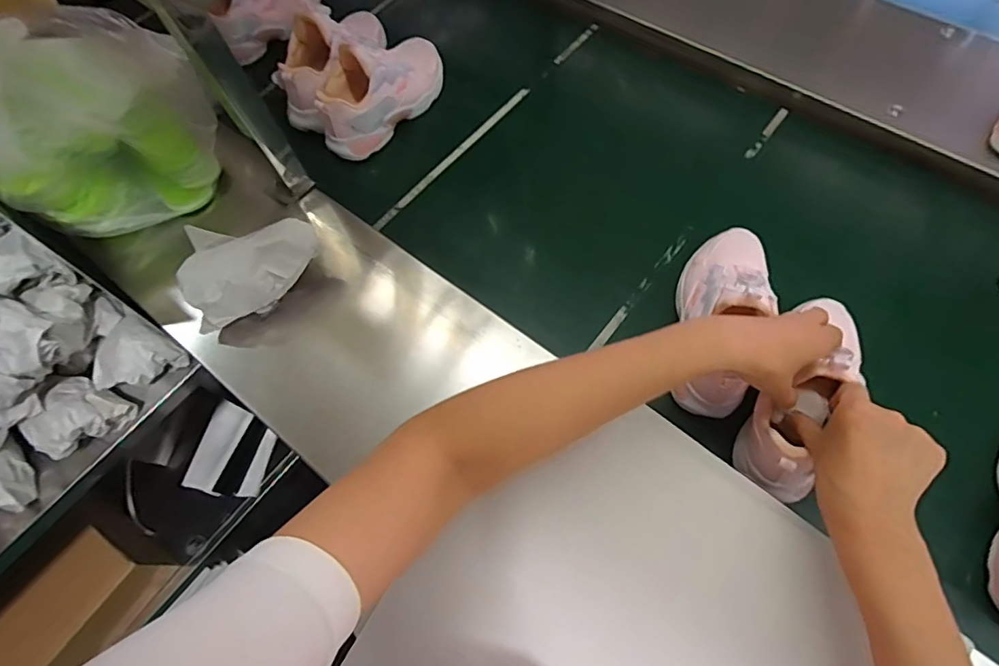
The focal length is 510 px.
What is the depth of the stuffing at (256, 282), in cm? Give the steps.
Edge pixels: (177, 271), (304, 271)
Physical size across the view: about 13.8 cm
Size in pixels = 304 - 177 = 127 px
Distance = focal length * physical size / size in pixels = 510 * 13.8 / 127 = 55.4 cm
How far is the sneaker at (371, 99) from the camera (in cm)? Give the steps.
Edge pixels: (316, 90), (442, 90)
Physical size across the view: about 17.3 cm
Size in pixels = 442 - 316 = 126 px
Distance = focal length * physical size / size in pixels = 510 * 17.3 / 126 = 70.0 cm
